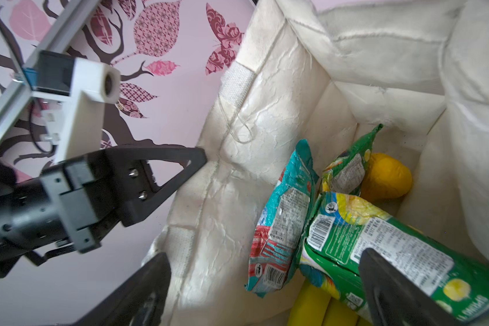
As the camera sees it, are both 'the gripper isn't right of the smaller green packet at pixel (350,164)' and 'the smaller green packet at pixel (350,164) isn't left of the gripper' true? Yes
If the camera pans right, will the green snack packet at pixel (370,234) drift toward the middle of the frame? Yes
If you're looking at the green snack packet at pixel (370,234) in the image and want to look at the teal packet at pixel (283,218) next, which way do you shift your gaze, right or left? Left
